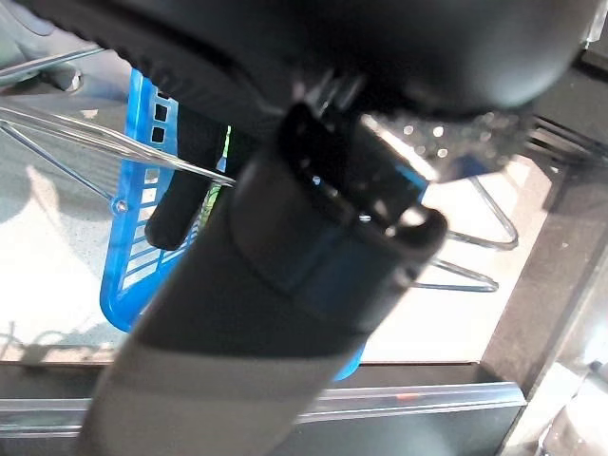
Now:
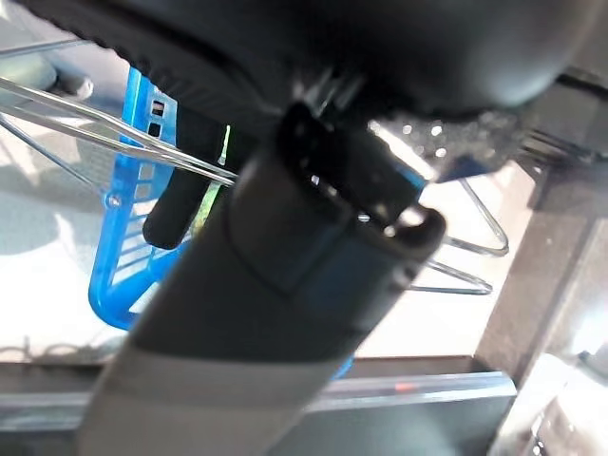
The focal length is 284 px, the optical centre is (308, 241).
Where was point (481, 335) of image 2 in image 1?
[488, 342]
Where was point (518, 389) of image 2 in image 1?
[527, 400]
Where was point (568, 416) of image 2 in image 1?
[576, 428]
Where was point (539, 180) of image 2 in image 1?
[555, 181]
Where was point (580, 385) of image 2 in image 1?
[591, 396]
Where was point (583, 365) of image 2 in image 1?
[594, 375]
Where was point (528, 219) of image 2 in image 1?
[543, 221]
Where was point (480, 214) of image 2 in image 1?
[492, 214]
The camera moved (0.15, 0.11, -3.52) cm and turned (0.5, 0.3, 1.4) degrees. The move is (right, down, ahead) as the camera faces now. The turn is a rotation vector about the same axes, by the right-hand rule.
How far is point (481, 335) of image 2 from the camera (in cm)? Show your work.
In image 1: (488, 342)
Lens distortion: small
Corrected for the turn = (488, 342) rotated by (-0.5, -0.3, -1.4) degrees = (489, 340)
Disparity in x = 489 - 481 = 8 px, too small to triangulate
Depth by eye: about 82.5 cm
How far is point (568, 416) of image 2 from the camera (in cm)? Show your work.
In image 1: (576, 428)
Lens distortion: too large to triangulate
Depth by eye: about 73.6 cm
